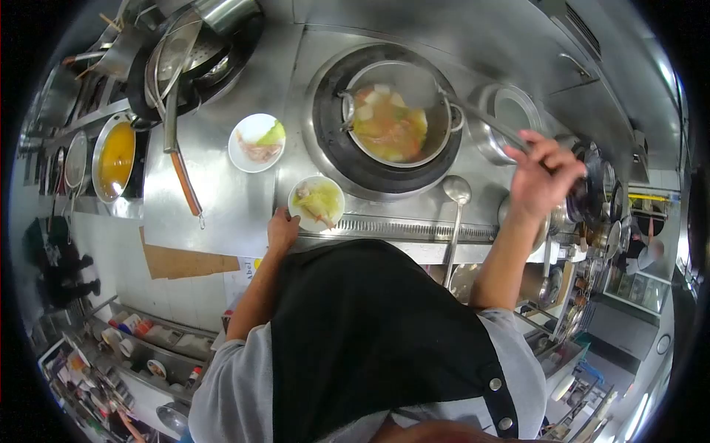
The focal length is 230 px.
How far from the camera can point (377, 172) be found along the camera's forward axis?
0.637m

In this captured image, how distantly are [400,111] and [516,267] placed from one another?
0.623 meters

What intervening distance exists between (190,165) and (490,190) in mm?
1237

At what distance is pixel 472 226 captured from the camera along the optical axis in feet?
2.913

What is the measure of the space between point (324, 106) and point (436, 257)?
0.621m

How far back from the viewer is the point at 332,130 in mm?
583

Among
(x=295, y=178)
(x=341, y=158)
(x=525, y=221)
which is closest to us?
(x=525, y=221)

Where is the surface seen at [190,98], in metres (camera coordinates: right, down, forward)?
(-0.402, -0.298, 0.369)

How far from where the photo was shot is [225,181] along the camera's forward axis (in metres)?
0.636

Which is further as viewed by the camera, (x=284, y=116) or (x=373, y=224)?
(x=373, y=224)

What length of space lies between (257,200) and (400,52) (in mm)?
641

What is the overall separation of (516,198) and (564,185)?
0.092m

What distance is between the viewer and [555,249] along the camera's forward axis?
0.905 meters

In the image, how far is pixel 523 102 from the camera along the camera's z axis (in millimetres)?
695

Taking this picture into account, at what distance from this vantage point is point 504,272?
33.3 centimetres

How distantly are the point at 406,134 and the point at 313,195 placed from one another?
373 millimetres

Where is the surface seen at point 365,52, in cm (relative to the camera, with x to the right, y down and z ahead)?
(2.1, -51.8, 54.7)

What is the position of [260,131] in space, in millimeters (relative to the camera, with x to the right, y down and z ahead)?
(-279, -260, 568)

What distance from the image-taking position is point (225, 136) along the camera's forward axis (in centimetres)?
64.7

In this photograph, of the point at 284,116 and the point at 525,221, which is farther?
the point at 284,116

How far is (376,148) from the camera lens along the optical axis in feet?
2.280

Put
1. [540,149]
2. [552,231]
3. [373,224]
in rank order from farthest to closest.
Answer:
[552,231] → [373,224] → [540,149]

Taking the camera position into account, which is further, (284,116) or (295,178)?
(295,178)
